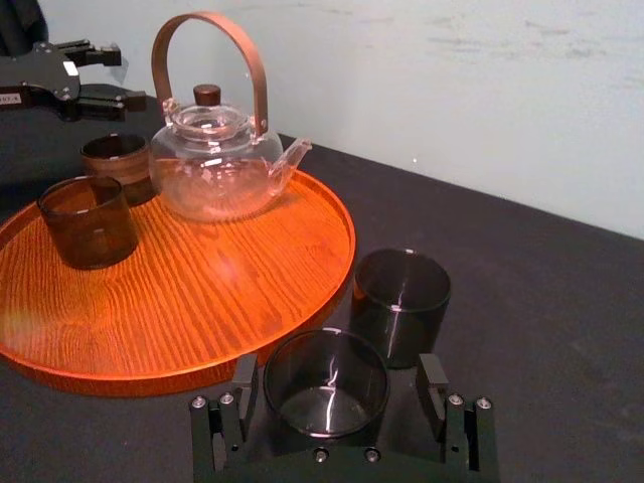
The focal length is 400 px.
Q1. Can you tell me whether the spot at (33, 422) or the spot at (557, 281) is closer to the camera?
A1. spot at (33, 422)

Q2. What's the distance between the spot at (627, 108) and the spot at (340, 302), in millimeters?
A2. 331

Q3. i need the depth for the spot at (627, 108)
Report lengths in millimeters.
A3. 374

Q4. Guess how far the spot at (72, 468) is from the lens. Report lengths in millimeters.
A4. 219

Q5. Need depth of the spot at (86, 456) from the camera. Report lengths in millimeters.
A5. 225

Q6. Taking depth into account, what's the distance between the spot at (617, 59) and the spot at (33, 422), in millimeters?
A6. 540

